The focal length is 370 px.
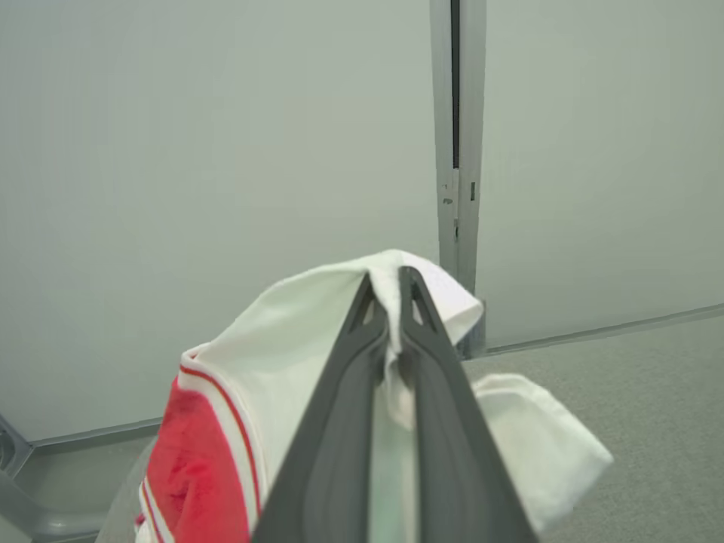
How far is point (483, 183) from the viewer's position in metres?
0.655

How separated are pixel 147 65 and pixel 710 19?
88.2cm

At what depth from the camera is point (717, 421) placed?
36.0 centimetres

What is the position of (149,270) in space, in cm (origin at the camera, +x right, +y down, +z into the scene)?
(-38.6, -0.3, 68.8)

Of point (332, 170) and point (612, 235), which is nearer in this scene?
point (332, 170)

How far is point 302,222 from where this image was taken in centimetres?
66.7

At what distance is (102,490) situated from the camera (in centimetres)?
74.9

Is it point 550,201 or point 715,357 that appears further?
point 550,201

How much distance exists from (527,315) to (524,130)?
41.7cm

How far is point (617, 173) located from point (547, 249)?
187mm

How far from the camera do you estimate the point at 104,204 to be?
2.031 feet

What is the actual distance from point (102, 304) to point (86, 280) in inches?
2.17

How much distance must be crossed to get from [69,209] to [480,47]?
711mm

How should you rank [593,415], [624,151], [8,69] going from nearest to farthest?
1. [593,415]
2. [8,69]
3. [624,151]

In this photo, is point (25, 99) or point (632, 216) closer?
point (25, 99)

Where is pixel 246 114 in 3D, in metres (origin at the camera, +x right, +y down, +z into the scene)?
(-0.176, -0.243, 0.567)

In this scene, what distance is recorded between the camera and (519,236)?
0.716 meters

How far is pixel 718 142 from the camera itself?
64.2cm

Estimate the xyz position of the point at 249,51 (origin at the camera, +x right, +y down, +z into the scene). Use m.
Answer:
(-0.162, -0.317, 0.524)

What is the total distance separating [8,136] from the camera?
21.72 inches

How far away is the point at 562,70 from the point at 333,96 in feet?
1.216

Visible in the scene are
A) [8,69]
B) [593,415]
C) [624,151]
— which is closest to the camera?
[593,415]

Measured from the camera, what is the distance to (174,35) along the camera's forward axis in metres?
0.506
